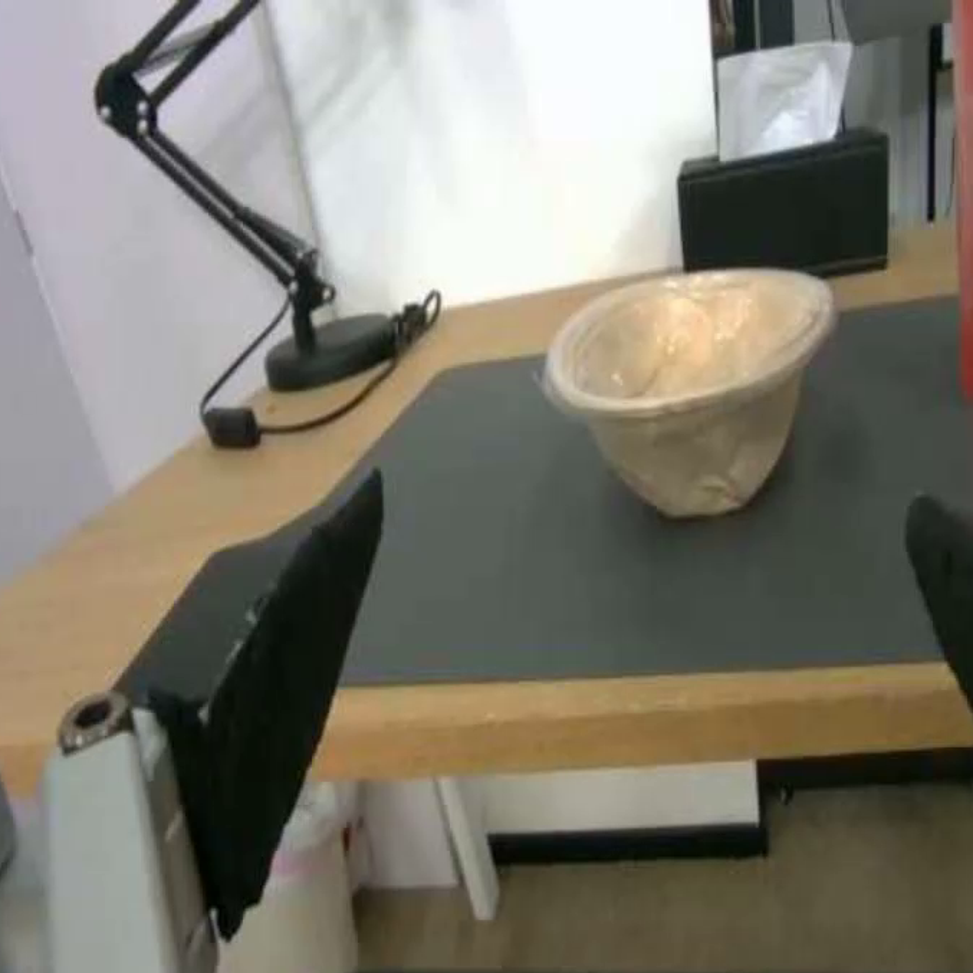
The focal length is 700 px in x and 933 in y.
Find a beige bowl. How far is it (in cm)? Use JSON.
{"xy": [681, 368], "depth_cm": 45.0}
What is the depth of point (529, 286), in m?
0.897
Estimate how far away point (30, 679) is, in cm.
37.9
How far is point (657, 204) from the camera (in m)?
0.843
